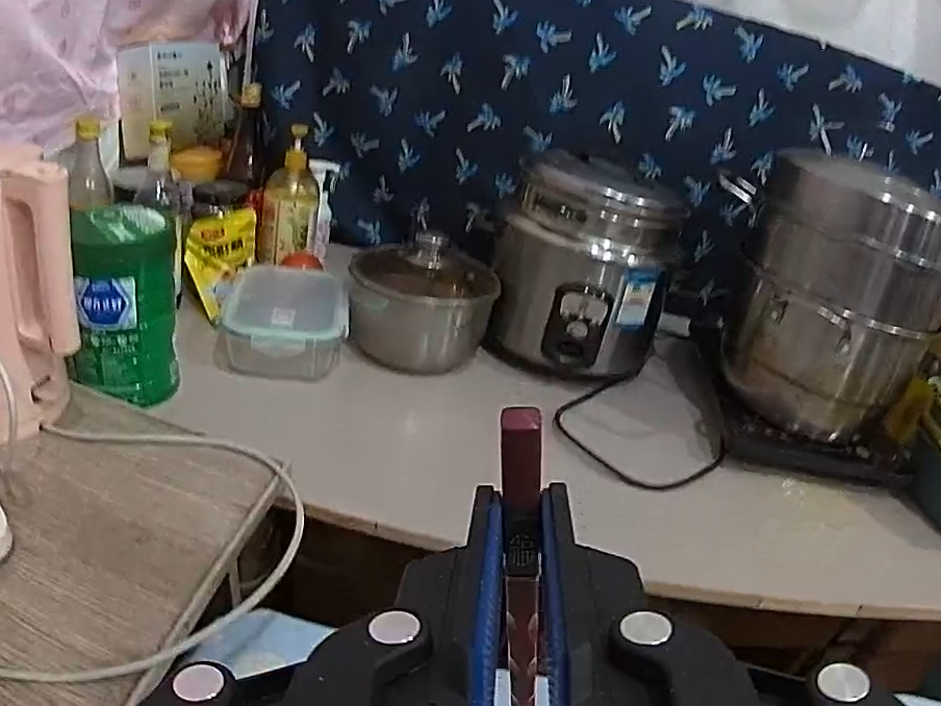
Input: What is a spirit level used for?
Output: A spirit level is used to check whether a surface is perfectly horizontal or vertical.
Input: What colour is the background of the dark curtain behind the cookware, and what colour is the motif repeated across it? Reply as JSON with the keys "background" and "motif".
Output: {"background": "dark blue", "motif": "light blue"}
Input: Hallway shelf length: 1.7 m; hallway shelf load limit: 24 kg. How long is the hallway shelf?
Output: The hallway shelf is 1.7 m long.
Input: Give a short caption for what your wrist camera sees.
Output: Gripper facing a cluttered kitchen counter
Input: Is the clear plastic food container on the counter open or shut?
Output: The clear plastic food container is shut with its lid on.
Input: width check, the small lidded pot @ (424, 304) vs 10 centimetres: is it wider
Output: yep
